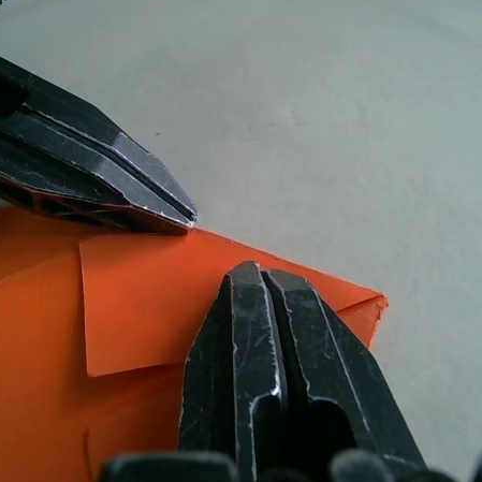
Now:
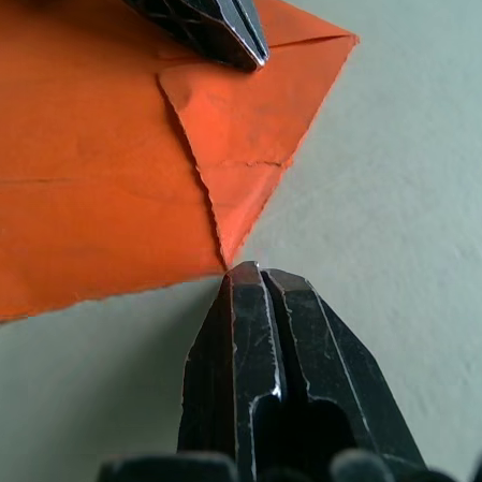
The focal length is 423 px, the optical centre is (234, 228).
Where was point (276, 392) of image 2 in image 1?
on the gripper
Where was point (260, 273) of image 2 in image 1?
on the gripper
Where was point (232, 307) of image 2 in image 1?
on the gripper
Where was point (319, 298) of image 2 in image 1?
on the gripper
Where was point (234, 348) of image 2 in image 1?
on the gripper
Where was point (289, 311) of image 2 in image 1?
on the gripper
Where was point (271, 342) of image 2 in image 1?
on the gripper
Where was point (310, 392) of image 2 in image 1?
on the gripper
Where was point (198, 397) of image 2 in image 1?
on the gripper
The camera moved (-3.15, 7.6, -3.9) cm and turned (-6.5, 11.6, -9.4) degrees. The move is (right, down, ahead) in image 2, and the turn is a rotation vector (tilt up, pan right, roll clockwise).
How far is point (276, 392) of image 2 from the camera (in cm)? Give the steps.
Match in image 1: it moves with the camera, so can't triangulate
Depth ≈ 5.7 cm
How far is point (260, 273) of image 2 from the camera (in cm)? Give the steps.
Match in image 1: it moves with the camera, so can't triangulate
Depth ≈ 9.3 cm
